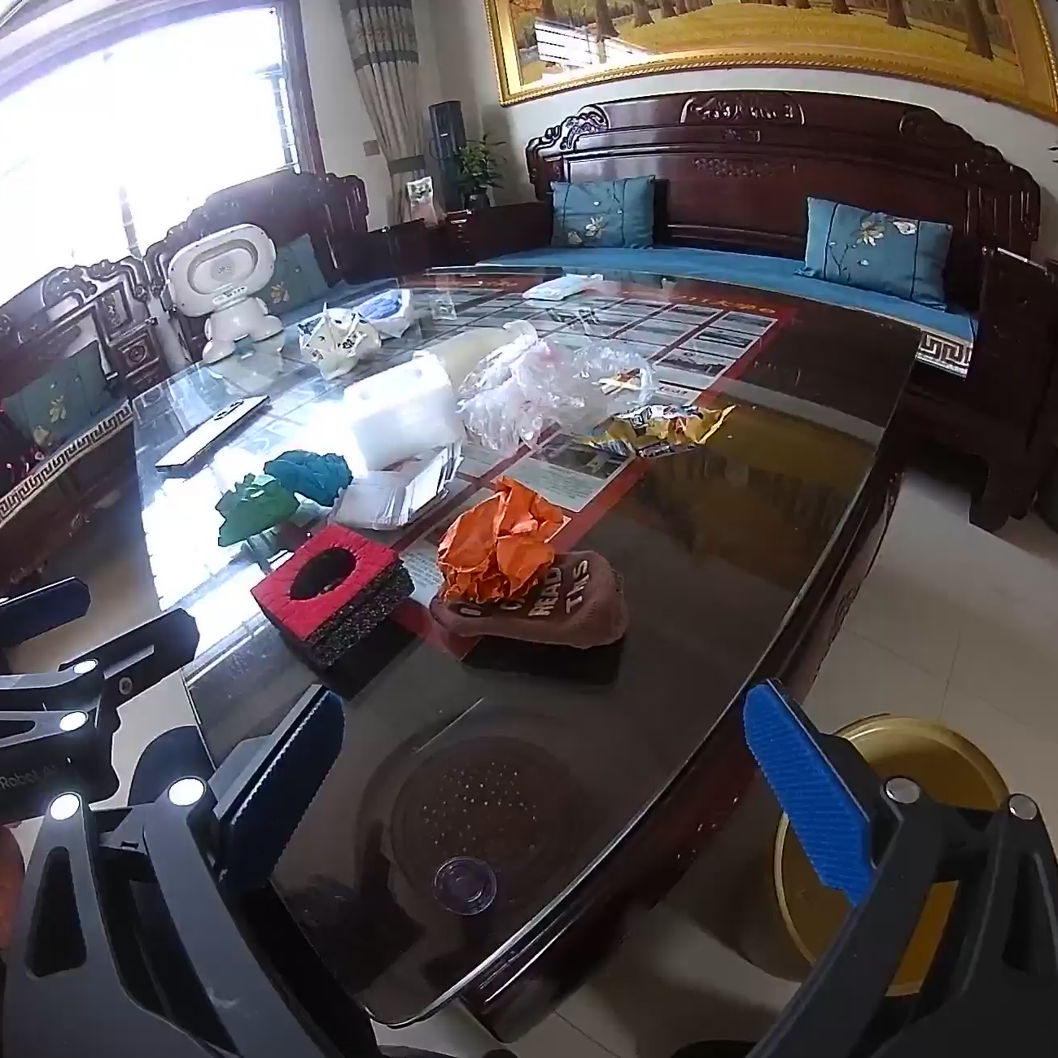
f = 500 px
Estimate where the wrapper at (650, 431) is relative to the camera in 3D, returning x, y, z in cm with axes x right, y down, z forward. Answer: (6.8, -7.2, 30.2)
